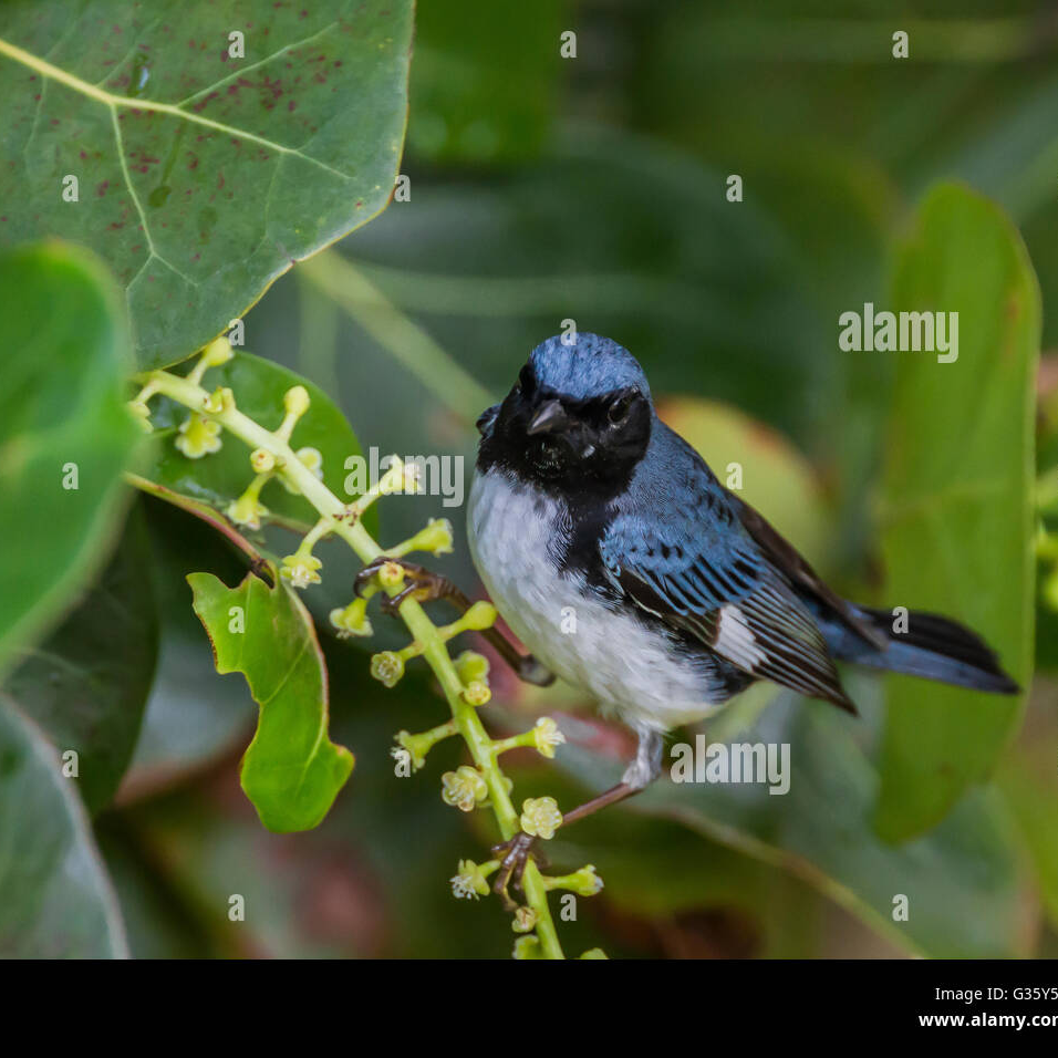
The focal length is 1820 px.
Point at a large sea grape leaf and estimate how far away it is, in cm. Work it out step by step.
Location: (963, 496)
Edges: (940, 818), (974, 196)
Span in pixels = sqrt((974 - 940)^2 + (818 - 196)^2) = 623 px
Actual span ≈ 11.7 cm
Depth = focal length * actual span / span in pixels = 1820 * 11.7 / 623 = 34.2 cm
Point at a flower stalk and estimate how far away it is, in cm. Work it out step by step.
Location: (355, 621)
Edges: (208, 349), (562, 953)
Span in pixels = sqrt((562 - 208)^2 + (953 - 349)^2) = 700 px
Actual span ≈ 10.8 cm
Depth = focal length * actual span / span in pixels = 1820 * 10.8 / 700 = 28.1 cm
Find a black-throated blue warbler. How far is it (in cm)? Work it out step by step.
Location: (659, 568)
Edges: (481, 442), (1013, 693)
Span in pixels = sqrt((1013 - 481)^2 + (693 - 442)^2) = 588 px
Actual span ≈ 11.2 cm
Depth = focal length * actual span / span in pixels = 1820 * 11.2 / 588 = 34.7 cm
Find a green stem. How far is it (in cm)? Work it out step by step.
Location: (407, 613)
Edges: (165, 372), (562, 955)
Span in pixels = sqrt((562 - 165)^2 + (955 - 372)^2) = 705 px
Actual span ≈ 10.8 cm
Depth = focal length * actual span / span in pixels = 1820 * 10.8 / 705 = 27.9 cm
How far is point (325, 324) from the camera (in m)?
0.391
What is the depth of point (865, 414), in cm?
46.3
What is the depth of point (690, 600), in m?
0.350
